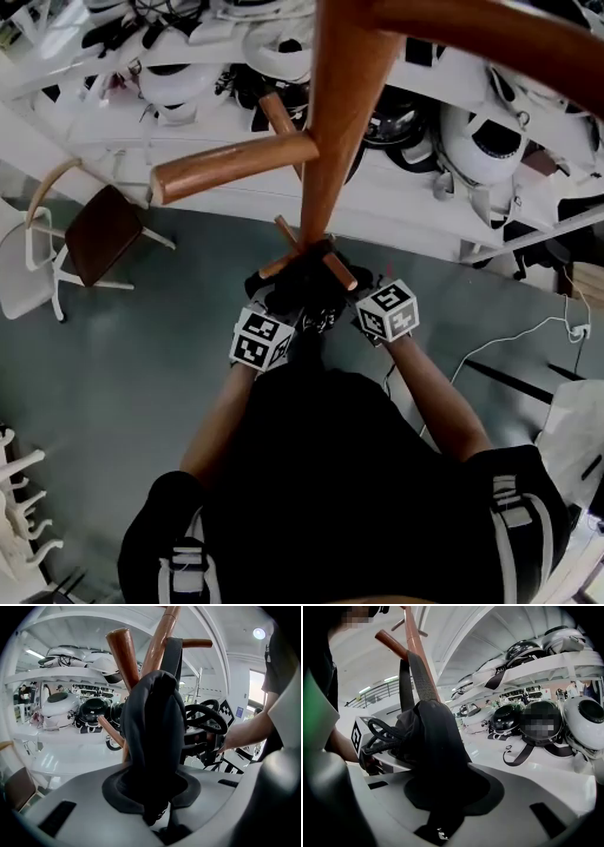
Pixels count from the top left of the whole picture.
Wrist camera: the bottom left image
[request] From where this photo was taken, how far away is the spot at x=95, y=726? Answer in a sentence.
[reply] The distance between the lens and the spot at x=95, y=726 is 47.5 centimetres.
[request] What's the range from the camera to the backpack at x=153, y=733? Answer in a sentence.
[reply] The estimated depth of the backpack at x=153, y=733 from the camera is 8.3 centimetres.
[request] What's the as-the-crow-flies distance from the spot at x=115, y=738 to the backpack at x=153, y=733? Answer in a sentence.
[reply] The actual distance between the spot at x=115, y=738 and the backpack at x=153, y=733 is close to 11.4 centimetres.
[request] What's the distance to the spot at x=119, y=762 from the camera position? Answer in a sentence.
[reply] The estimated depth of the spot at x=119, y=762 from the camera is 39.3 centimetres.
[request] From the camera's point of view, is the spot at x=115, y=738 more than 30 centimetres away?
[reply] No
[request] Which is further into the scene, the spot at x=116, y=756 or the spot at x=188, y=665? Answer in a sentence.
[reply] Seen from the camera, of the spot at x=116, y=756 and the spot at x=188, y=665 the further one is the spot at x=188, y=665.
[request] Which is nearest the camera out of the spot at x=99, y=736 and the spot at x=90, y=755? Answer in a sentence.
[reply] Of the spot at x=99, y=736 and the spot at x=90, y=755, the shallower in depth is the spot at x=90, y=755.
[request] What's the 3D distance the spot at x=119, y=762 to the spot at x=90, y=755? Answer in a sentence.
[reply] The vector from the spot at x=119, y=762 to the spot at x=90, y=755 has a length of 20.2 centimetres.
